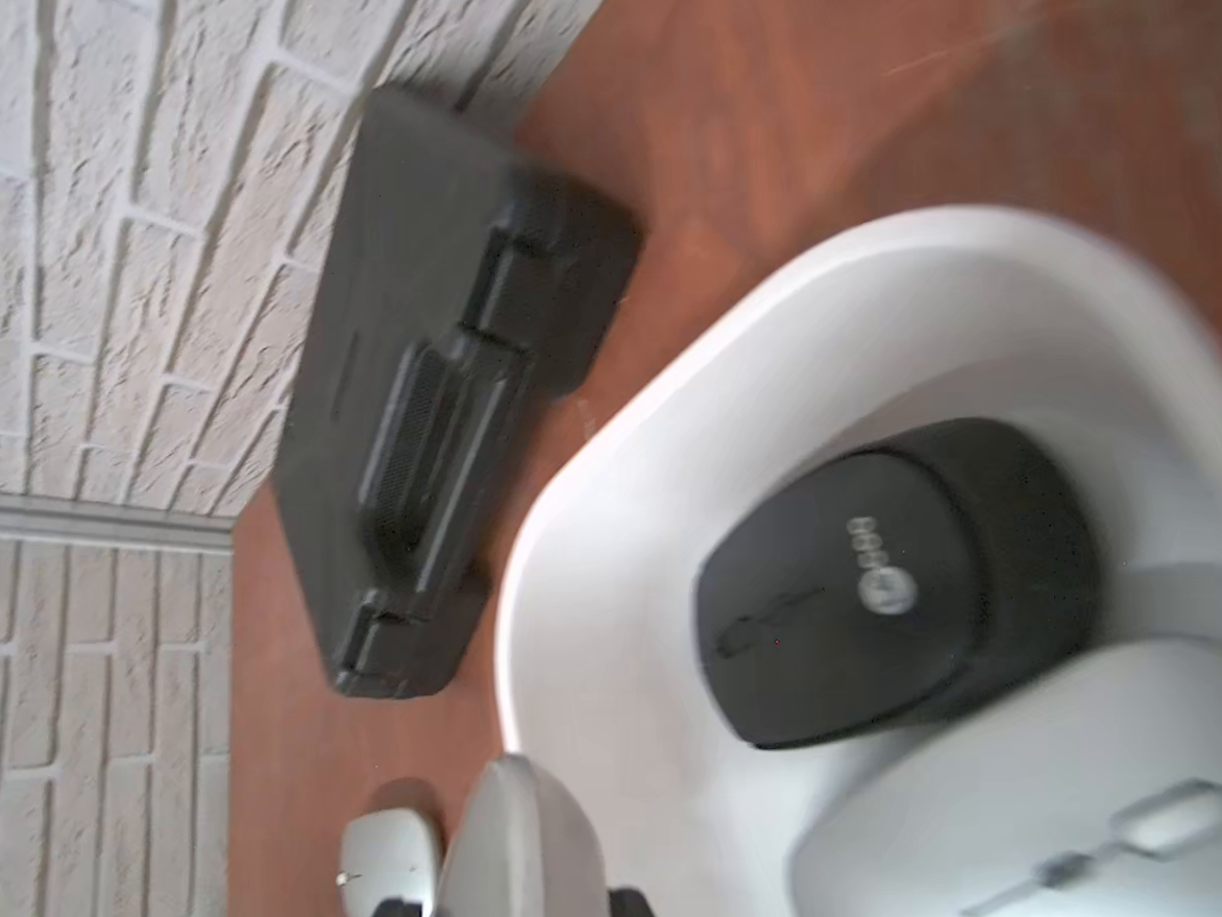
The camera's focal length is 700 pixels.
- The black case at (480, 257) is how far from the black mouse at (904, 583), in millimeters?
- 170 millimeters
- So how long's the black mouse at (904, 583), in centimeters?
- 9.2 centimeters
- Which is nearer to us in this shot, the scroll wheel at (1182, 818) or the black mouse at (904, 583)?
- The scroll wheel
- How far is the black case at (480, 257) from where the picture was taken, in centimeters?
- 24.7 centimeters
